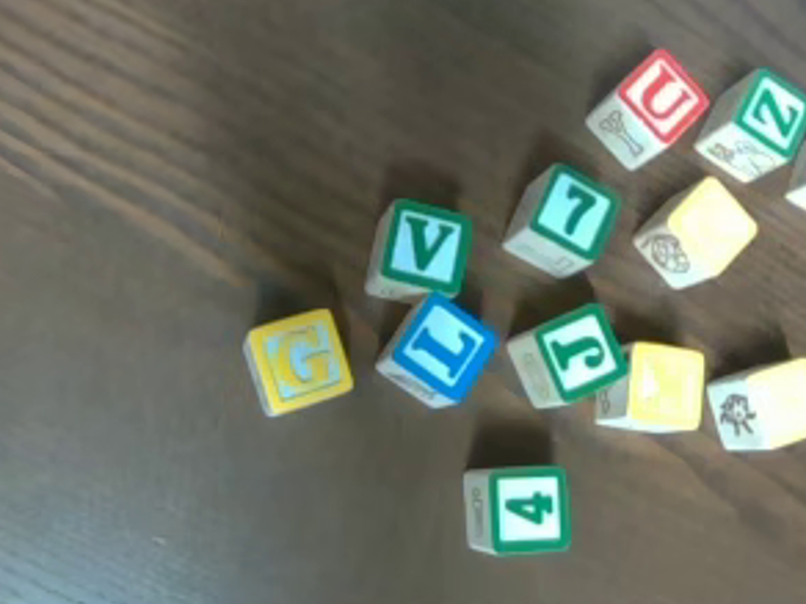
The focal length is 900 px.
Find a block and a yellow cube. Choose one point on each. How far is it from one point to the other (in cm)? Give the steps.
Block: pixel (293, 348), depth: about 31.0 cm
Yellow cube: pixel (699, 233), depth: about 34.9 cm
Difference in the image plane: about 16.0 cm
Depth difference = 34.9 - 31.0 = 3.9 cm
Straight-line distance = sqrt(difference in the image plane^2 + depth difference^2) = sqrt(16.0^2 + 3.9^2) = 16.5 cm
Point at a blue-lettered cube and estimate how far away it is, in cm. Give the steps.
Pixel: (434, 359)
Opposite edges: (412, 392), (466, 312)
Span in pixels = sqrt((466 - 412)^2 + (392 - 312)^2) = 97 px
Real span: about 3.5 cm
Depth = focal length * real span / span in pixels = 900 * 3.5 / 97 = 32.5 cm
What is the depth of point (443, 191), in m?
0.361
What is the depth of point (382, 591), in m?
0.341
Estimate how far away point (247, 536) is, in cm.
33.1
